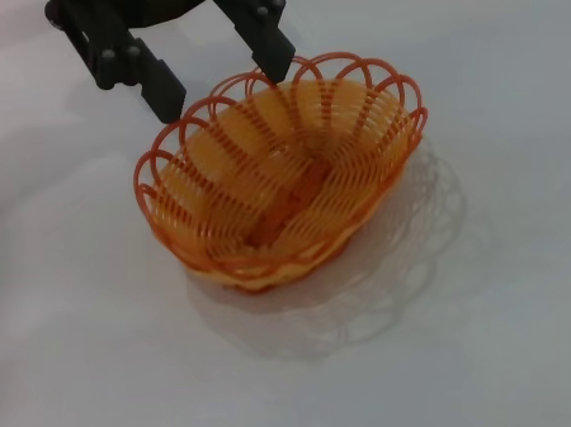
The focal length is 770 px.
is pixel (477, 371) further away than 70 cm from cam
no
What is the distance between pixel (33, 251) and pixel (341, 375), measured point to point?
19 cm
Based on this photo, what's the distance between pixel (402, 341) and pixel (477, 371)?
4 cm
From the camera, how far is pixel (341, 375)?
34 cm
Between pixel (211, 336) and pixel (55, 118), how far is it?
24 cm
How far is pixel (55, 118) from me, looking through this camera?
53 cm
Depth estimate for pixel (211, 336), please.
37 cm
Say the depth of pixel (109, 241).
43 cm
